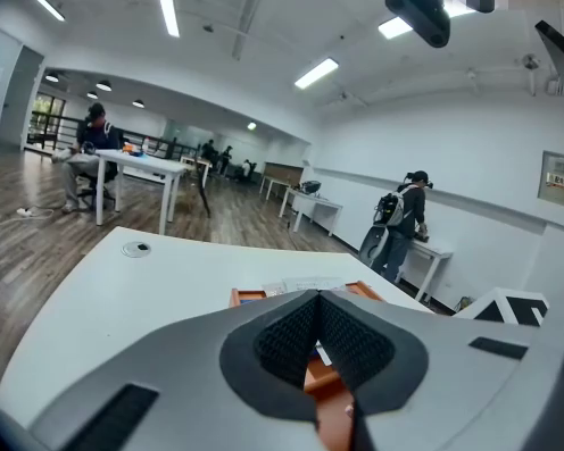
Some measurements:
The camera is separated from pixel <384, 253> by 1.76 m.
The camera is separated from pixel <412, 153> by 2.03 m.
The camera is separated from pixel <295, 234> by 3.16 m.
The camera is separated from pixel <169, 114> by 4.35 m.
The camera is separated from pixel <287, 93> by 3.74 m.
